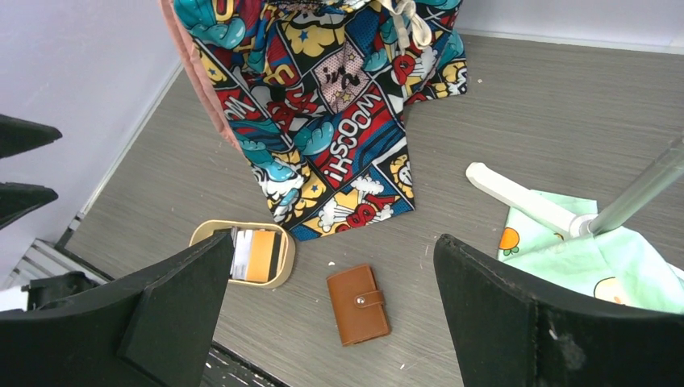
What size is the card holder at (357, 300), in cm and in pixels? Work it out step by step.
Real size ≈ 10.3 cm
Edges: (349, 269), (367, 340)
Size in pixels = √((367 - 349)² + (340 - 269)²) = 73 px
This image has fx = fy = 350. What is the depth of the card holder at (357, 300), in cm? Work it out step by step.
Depth = focal length · real size / size in pixels = 350 · 10.3 / 73 = 49.4 cm
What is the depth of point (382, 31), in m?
0.510
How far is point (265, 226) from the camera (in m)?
0.590
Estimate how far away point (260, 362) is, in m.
0.545
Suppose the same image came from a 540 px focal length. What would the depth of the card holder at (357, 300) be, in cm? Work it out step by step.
Depth = focal length · real size / size in pixels = 540 · 10.3 / 73 = 76.2 cm
